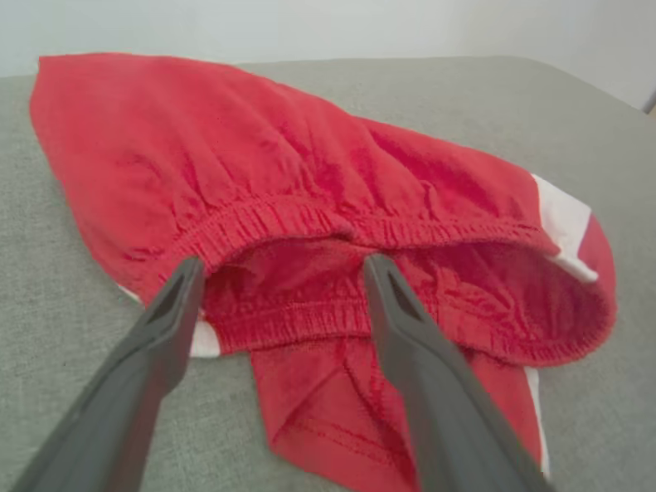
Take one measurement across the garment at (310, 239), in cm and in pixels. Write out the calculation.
True size ≈ 12.4 cm
Endpoints: (257, 393), (353, 115)
Size in the image = √((353 - 257)² + (393 - 115)²) = 294 px
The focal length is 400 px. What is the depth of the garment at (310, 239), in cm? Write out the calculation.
Distance = focal length · true size / size in the image = 400 · 12.4 / 294 = 16.9 cm
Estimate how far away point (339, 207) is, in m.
0.163
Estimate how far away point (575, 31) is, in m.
0.749
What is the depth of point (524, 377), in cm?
17.5
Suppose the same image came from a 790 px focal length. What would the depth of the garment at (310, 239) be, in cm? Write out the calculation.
Distance = focal length · true size / size in the image = 790 · 12.4 / 294 = 33.3 cm
